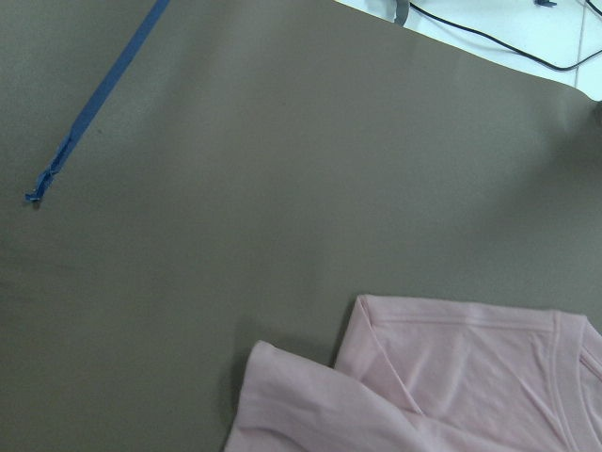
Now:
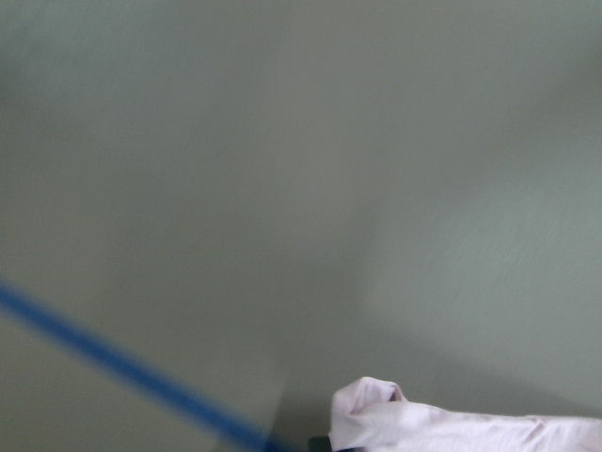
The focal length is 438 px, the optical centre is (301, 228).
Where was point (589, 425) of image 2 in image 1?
out of view
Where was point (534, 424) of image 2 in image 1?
out of view
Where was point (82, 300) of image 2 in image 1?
out of view
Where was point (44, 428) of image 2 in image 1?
out of view
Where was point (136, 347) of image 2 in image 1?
out of view
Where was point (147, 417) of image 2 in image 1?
out of view
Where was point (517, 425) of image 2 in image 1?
out of view
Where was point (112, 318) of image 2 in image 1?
out of view
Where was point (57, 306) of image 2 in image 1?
out of view
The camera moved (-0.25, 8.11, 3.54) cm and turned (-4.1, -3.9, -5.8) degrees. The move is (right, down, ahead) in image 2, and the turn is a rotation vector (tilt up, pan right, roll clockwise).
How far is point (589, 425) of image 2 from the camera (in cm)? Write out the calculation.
Same point in image 1: out of view, so can't triangulate
Estimated depth ≈ 20.6 cm
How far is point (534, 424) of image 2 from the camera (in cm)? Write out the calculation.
Same point in image 1: out of view, so can't triangulate
Estimated depth ≈ 20.2 cm
